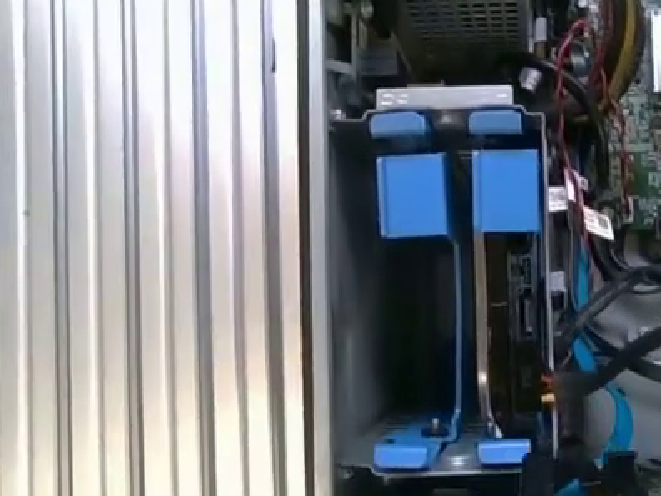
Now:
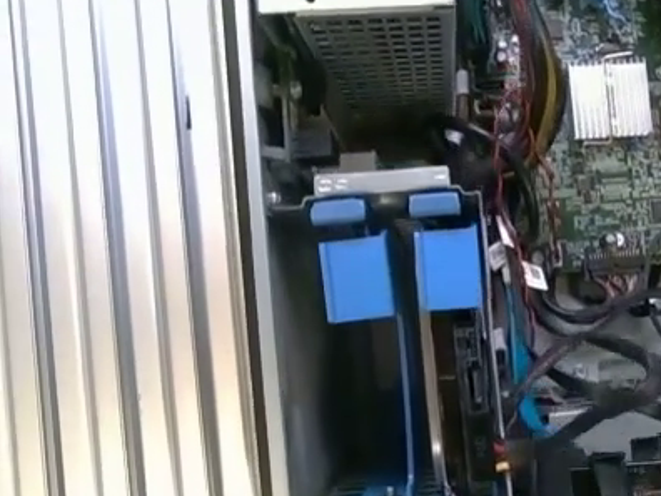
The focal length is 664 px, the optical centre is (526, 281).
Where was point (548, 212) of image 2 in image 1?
[621, 166]
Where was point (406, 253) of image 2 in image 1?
[465, 179]
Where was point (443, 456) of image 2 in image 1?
[488, 386]
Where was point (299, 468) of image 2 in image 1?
[346, 389]
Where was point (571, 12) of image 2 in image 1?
out of view
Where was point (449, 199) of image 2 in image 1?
[511, 118]
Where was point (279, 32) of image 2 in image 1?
out of view
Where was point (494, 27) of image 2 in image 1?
out of view
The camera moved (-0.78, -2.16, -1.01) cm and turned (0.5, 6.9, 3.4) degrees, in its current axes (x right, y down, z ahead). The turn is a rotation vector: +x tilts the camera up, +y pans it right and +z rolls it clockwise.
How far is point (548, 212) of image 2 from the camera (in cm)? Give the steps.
Same point in image 1: (621, 166)
Lens distortion: small
With the camera's turn undone = (621, 166) rotated by (-0.5, -6.9, -3.4) degrees = (534, 170)
Shift in y = 170 − 212 = -42 px
Pixels from centre = 170 − 281 = -111 px
Depth = (focal length × move down − pixels from centre × move ahead) ÷ shift = (664 × (-2.16) − (-111) × (-1.01)) ÷ (-42) = (-1434.24 − 112.11) ÷ (-42) = -1546.35 ÷ (-42) = 36.8 cm
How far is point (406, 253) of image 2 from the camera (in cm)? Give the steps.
Same point in image 1: (465, 179)
Lens distortion: small
With the camera's turn undone = (465, 179) rotated by (-0.5, -6.9, -3.4) degrees = (377, 189)
Shift in y = 189 − 253 = -64 px
Pixels from centre = 189 − 281 = -92 px
Depth = (focal length × move down − pixels from centre × move ahead) ÷ shift = (664 × (-2.16) − (-92) × (-1.01)) ÷ (-64) = (-1434.24 − 92.92) ÷ (-64) = -1527.16 ÷ (-64) = 23.9 cm
